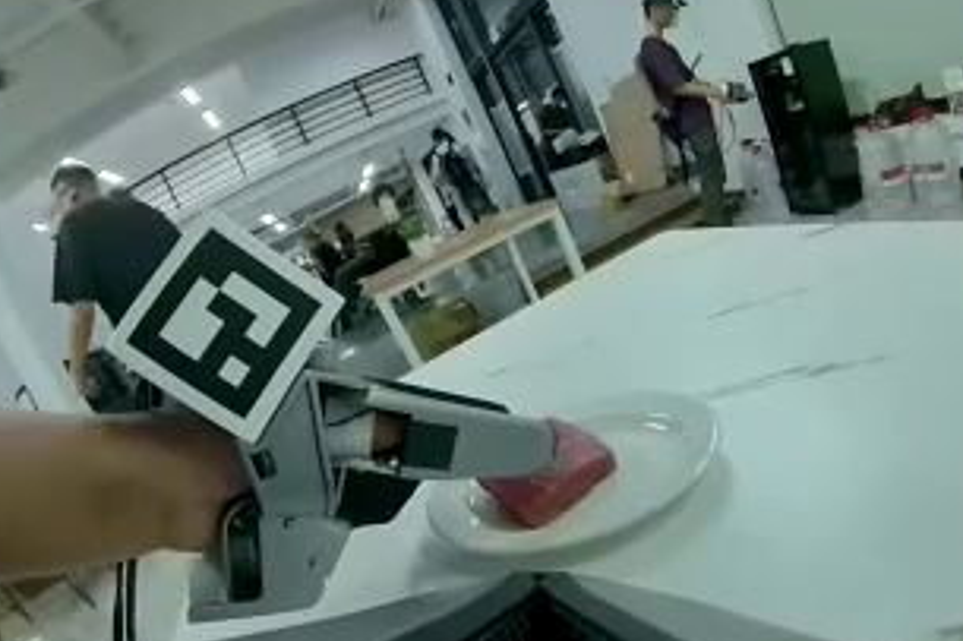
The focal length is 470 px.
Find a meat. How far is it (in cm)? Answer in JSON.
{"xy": [560, 478], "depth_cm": 23.9}
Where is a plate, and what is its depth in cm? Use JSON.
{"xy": [674, 449], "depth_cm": 25.2}
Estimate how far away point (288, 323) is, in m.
0.160
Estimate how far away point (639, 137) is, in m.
4.626
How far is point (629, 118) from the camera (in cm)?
458.4
